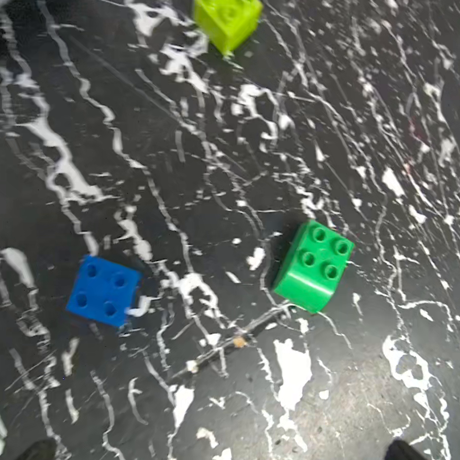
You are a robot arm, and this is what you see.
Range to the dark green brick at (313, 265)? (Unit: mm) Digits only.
207
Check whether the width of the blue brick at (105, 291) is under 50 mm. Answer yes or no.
yes
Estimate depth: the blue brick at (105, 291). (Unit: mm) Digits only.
194
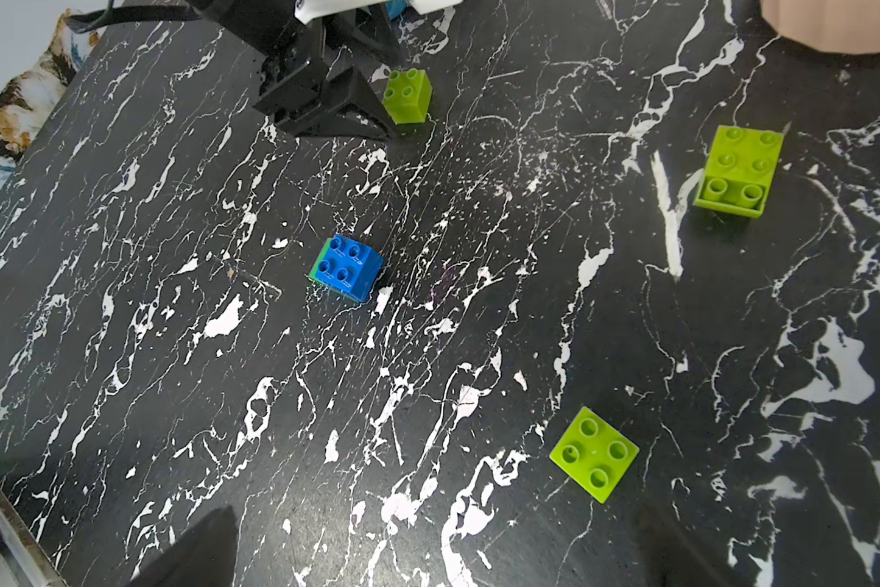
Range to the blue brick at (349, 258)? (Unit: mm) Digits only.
287
